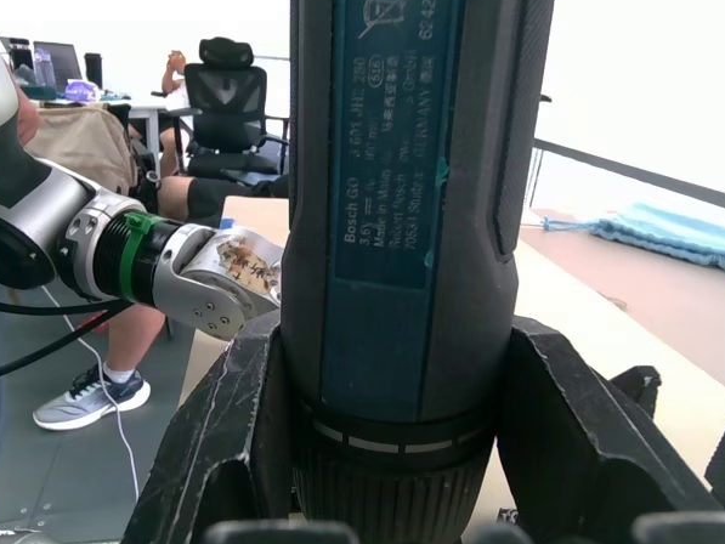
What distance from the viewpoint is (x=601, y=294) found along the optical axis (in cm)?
50.0

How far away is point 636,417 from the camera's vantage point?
0.061 meters

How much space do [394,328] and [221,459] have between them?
0.091 ft

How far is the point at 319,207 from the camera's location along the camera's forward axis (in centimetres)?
6.5

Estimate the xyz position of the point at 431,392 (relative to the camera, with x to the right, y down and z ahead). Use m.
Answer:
(0.010, 0.018, 0.070)

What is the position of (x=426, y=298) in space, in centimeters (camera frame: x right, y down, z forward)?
(0.9, 0.4, 6.5)

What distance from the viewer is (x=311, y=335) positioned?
7.1 cm

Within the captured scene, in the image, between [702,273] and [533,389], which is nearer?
[533,389]

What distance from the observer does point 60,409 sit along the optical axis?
112.3 cm

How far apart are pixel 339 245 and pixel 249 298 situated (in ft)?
0.700

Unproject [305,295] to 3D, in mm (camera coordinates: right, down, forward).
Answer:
(-8, 4, 70)

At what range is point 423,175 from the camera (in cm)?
6.1

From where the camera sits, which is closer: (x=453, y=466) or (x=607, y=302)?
(x=453, y=466)

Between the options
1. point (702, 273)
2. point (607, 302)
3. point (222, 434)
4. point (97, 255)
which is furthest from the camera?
point (702, 273)

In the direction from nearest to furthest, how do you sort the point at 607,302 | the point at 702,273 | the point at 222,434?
1. the point at 222,434
2. the point at 607,302
3. the point at 702,273

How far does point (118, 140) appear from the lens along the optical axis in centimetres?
114.4

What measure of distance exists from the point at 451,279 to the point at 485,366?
0.017m

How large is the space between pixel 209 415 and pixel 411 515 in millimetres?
39

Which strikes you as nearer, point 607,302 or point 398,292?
point 398,292

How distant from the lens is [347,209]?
0.210ft

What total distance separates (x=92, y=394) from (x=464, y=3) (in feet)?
4.422

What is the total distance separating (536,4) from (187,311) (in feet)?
0.854

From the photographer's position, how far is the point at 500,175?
0.207 feet
